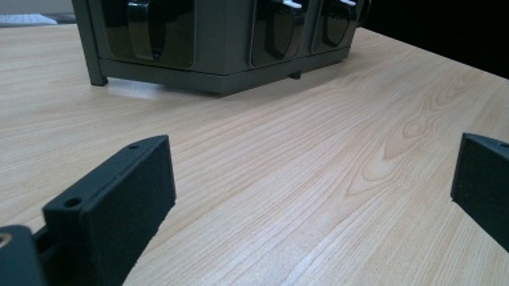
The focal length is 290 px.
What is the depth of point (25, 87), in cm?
29.2
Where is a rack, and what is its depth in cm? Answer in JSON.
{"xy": [218, 27], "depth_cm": 28.3}
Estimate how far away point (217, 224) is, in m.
0.192
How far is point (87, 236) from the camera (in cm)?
5.8
